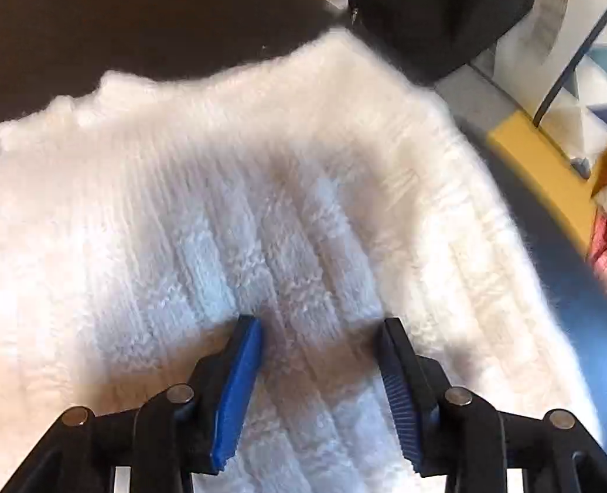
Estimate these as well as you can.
Q: What's the camera depth reading for point [531, 240]?
a) 35.6 cm
b) 17.9 cm
c) 50.1 cm
d) 25.3 cm
A: b
Q: Point [185, 341] — depth?
a) 20.4 cm
b) 10.3 cm
A: b
Q: From where this photo was taken, how far away is point [523, 28]?
a) 20.7 cm
b) 40.5 cm
A: b
Q: I need to know which is nearer the camera, point [388, 316] or point [204, 173].
a) point [204, 173]
b) point [388, 316]
A: b
Q: Could you tell me how far apart point [388, 316] and point [185, 341] really are?
a) 2.8 cm
b) 6.2 cm
c) 13.5 cm
A: b
